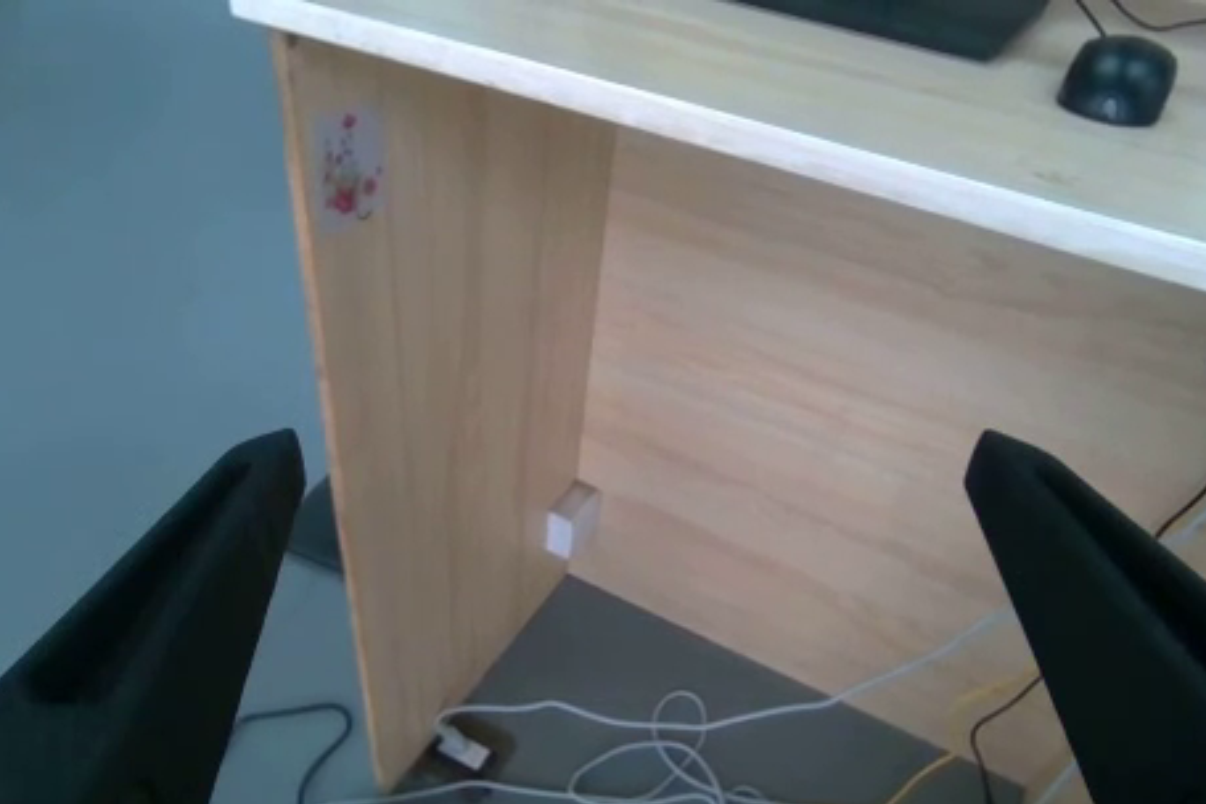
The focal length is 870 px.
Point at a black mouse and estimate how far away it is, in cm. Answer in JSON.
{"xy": [1122, 70], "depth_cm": 44.7}
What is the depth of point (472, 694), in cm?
124.1
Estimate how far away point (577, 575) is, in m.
1.366
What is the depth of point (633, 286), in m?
1.008
